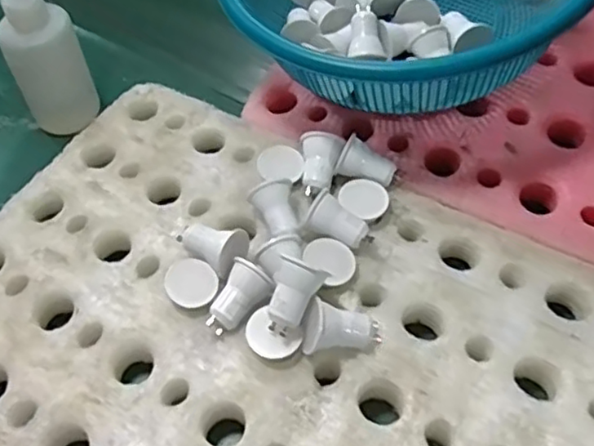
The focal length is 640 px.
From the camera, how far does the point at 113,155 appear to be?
50.9 cm

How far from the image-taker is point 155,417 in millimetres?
389

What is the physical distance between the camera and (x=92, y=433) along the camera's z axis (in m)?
0.382

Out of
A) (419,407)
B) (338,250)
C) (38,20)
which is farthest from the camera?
(38,20)

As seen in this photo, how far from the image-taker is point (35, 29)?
484 mm

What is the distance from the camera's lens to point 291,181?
471mm

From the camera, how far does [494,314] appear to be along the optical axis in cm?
42.3

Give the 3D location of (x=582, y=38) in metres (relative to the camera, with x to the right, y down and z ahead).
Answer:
(0.230, -0.150, 0.524)

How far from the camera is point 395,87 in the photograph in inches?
18.61

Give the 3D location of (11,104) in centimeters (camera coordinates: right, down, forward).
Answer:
(-27.6, -11.4, 58.7)

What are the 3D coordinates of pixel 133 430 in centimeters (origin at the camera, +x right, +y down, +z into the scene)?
(-9.8, 12.2, 38.4)

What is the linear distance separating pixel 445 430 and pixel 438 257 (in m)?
0.116

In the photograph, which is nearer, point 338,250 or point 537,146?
point 338,250

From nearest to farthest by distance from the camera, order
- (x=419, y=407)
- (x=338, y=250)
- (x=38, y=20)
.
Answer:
1. (x=419, y=407)
2. (x=338, y=250)
3. (x=38, y=20)

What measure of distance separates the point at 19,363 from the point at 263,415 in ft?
0.528

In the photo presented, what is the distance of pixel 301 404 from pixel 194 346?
3.04 inches

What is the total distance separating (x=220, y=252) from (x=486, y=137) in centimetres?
22.3

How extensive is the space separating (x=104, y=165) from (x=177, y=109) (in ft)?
0.262

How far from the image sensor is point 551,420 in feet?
1.254

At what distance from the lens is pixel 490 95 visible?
50.8 cm

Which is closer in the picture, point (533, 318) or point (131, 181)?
point (533, 318)

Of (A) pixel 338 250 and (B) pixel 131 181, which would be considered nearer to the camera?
(A) pixel 338 250

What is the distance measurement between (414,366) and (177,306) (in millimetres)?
154
